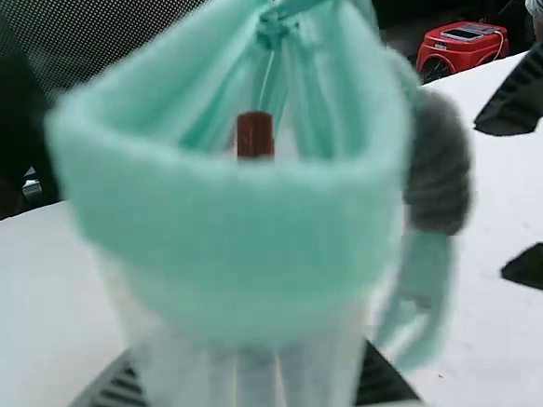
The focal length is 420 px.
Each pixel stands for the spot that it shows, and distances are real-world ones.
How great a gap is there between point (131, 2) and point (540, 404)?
24.21 inches

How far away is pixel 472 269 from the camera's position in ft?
0.937

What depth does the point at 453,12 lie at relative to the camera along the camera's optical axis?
1915 millimetres

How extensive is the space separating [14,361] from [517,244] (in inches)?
13.88

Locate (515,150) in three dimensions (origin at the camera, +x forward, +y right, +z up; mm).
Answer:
(388, 223, 49)

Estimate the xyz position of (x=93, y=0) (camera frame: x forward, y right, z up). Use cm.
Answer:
(55.7, -23.4, 26.7)

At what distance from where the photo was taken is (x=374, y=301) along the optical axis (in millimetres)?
267

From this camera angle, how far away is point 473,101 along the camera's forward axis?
1.559 ft

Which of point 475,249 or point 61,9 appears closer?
point 475,249

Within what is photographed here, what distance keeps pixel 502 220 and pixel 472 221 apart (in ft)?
0.068

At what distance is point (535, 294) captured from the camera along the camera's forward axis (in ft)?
0.861

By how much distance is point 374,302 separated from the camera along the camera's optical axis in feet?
0.873

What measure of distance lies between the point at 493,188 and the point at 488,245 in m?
0.070

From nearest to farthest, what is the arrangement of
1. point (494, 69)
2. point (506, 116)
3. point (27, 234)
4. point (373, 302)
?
1. point (506, 116)
2. point (373, 302)
3. point (27, 234)
4. point (494, 69)

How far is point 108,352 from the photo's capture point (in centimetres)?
27.4

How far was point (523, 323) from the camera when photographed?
24.8cm

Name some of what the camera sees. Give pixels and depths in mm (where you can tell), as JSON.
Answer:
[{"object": "red plastic box", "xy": [463, 43], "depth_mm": 1574}, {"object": "mint-green soft fabric pouch", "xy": [240, 235]}, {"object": "red-brown round-ended stick", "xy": [255, 136]}]
